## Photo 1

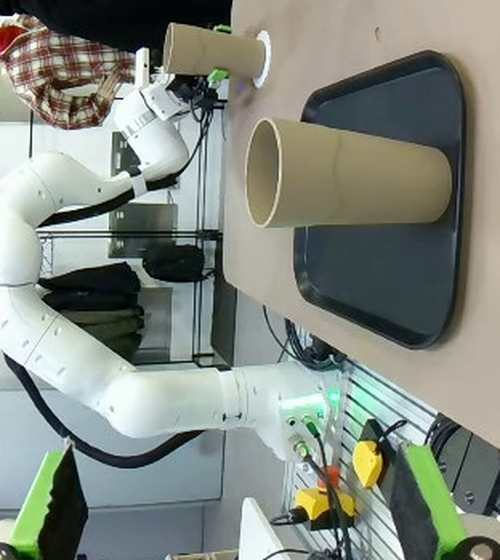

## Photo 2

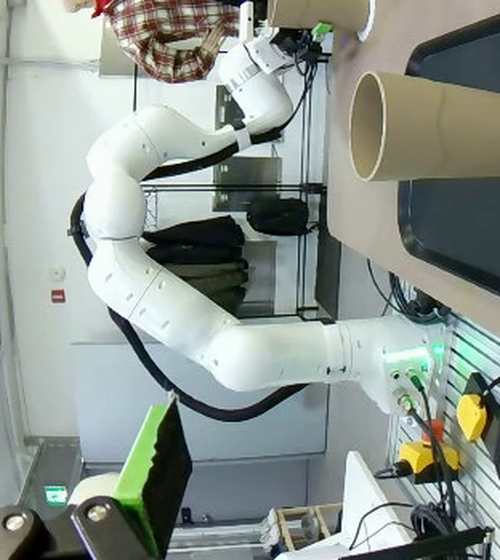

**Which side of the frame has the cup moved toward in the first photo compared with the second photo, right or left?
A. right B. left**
B

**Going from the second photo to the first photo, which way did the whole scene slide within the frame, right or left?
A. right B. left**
B

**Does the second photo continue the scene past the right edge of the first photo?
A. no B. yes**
A

